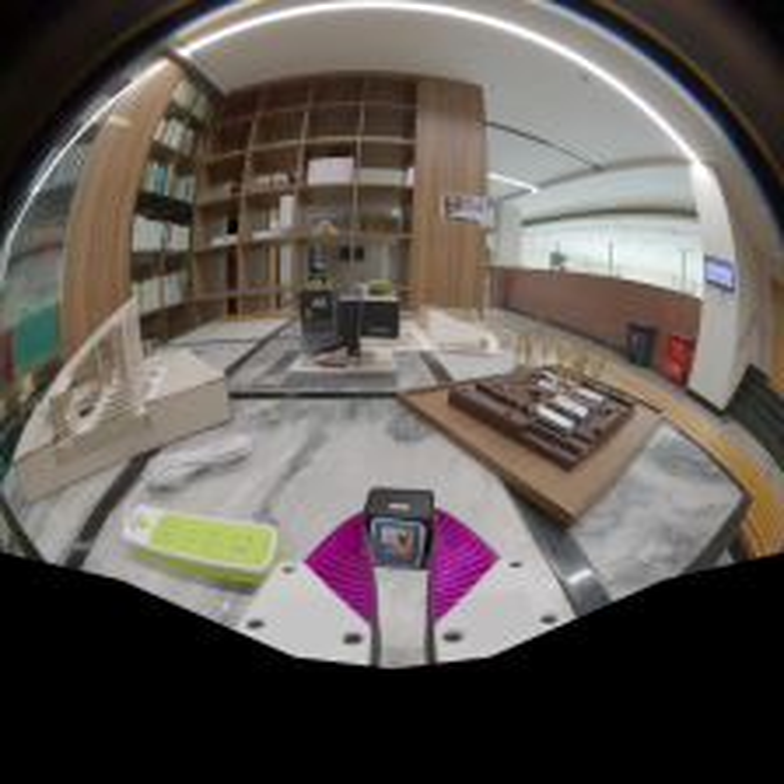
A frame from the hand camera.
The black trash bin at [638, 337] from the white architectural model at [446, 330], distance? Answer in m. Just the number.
4.132

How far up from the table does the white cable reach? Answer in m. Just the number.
0.036

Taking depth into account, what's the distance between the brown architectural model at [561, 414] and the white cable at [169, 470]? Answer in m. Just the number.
0.646

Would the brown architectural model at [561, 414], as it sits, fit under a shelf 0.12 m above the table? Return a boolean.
True

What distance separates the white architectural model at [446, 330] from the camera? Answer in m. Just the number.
1.189

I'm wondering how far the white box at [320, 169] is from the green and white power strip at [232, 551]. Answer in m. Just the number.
3.137

